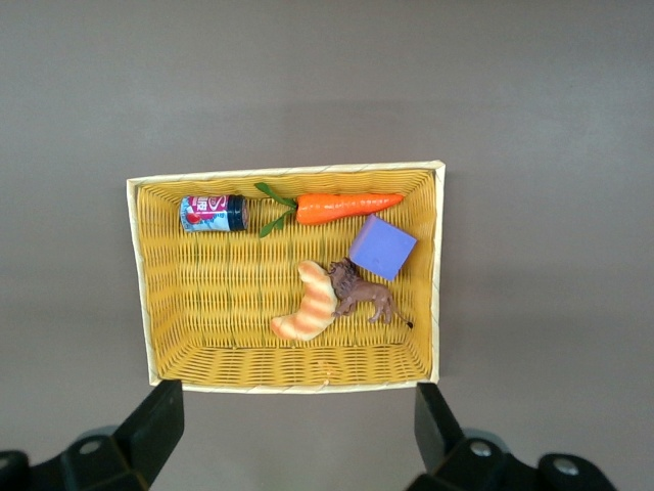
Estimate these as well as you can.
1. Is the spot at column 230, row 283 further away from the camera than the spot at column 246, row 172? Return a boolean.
true
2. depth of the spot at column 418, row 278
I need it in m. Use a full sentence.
The z-distance from the camera to the spot at column 418, row 278 is 0.516 m.
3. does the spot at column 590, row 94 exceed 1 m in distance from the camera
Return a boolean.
false
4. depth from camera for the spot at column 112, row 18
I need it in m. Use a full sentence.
The spot at column 112, row 18 appears at a camera distance of 0.510 m.
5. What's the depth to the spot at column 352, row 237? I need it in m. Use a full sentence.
In this image, the depth of the spot at column 352, row 237 is roughly 0.550 m.
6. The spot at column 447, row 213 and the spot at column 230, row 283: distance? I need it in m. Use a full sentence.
Between the spot at column 447, row 213 and the spot at column 230, row 283, the distance is 0.318 m.
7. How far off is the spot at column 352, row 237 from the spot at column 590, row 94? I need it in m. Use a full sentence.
Measured in 3D, the distance from the spot at column 590, row 94 to the spot at column 352, row 237 is 0.363 m.
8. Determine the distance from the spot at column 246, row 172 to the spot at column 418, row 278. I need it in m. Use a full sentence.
Taking depth into account, the spot at column 246, row 172 and the spot at column 418, row 278 are 0.255 m apart.
